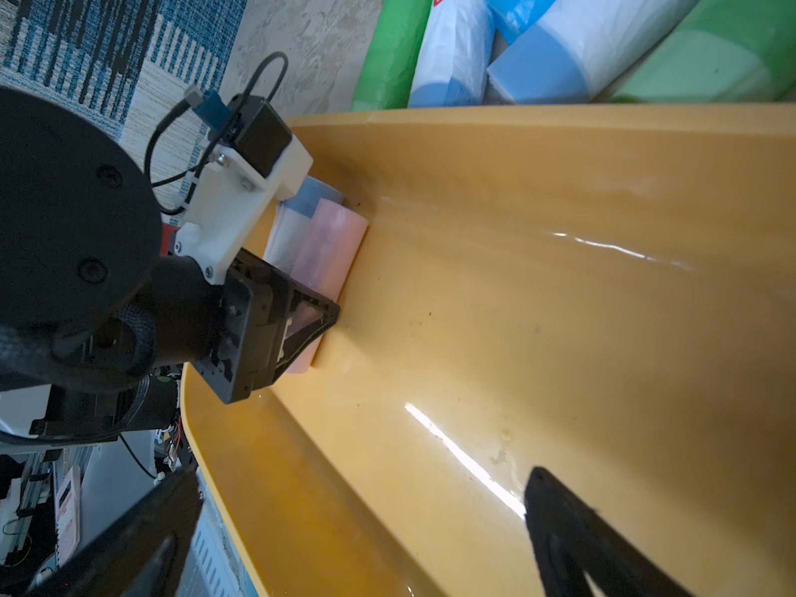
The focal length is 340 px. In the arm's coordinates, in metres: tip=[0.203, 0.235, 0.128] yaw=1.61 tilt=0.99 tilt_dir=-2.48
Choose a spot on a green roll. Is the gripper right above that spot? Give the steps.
Green roll: at (382, 92)
Spot straight below the gripper: (506, 448)
Error right in the image ≈ -0.052 m
Error up in the image ≈ 0.229 m
Image right, in the arm's axes = (cos(yaw), sin(yaw)) = (cos(1.61), sin(1.61)) = (-0.039, 0.999)
Image up, in the arm's axes = (-sin(yaw), cos(yaw)) = (-0.999, -0.039)
Move = error right × image right + error up × image up = -0.052 × (-0.039, 0.999) + 0.229 × (-0.999, -0.039) = (-0.227, -0.061) m
Target = tip + move = (0.203, 0.235) + (-0.227, -0.061) = (-0.024, 0.174) m
Distance to move = √((-0.227)² + (-0.061)²) = 0.235 m
Lined up (within 0.02 m)? 0.235 ≥ 0.02, so no
